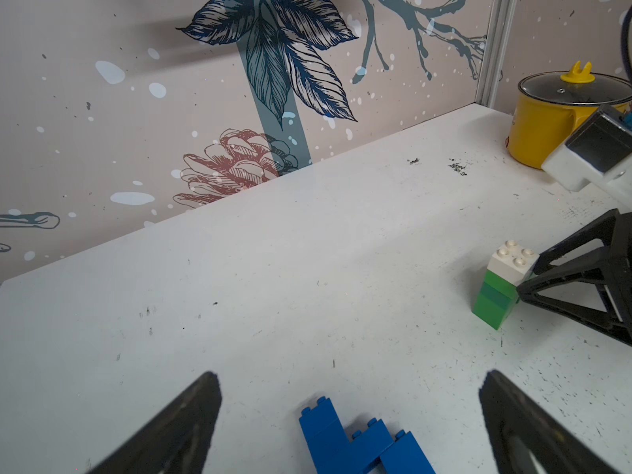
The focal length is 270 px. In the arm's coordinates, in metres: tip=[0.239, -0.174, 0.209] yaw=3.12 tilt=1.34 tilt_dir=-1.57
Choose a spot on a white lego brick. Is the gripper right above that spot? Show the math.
White lego brick: pixel (512, 260)
Where the gripper would land: below the image
Offset right in the image ≈ 0.149 m
Offset up in the image ≈ 0.137 m
Image right, in the arm's axes = (cos(yaw), sin(yaw)) = (cos(3.12), sin(3.12)) = (-1.000, 0.022)
Image up, in the arm's axes = (-sin(yaw), cos(yaw)) = (-0.022, -1.000)
Move = offset right × image right + offset up × image up = 0.149 × (-1.000, 0.022) + 0.137 × (-0.022, -1.000) = (-0.152, -0.134) m
Target = tip + move = (0.239, -0.174) + (-0.152, -0.134) = (0.087, -0.308) m
Length of the move = √((-0.152)² + (-0.134)²) = 0.203 m
Lined up (within 0.02 m)? 0.203 ≥ 0.02, so no
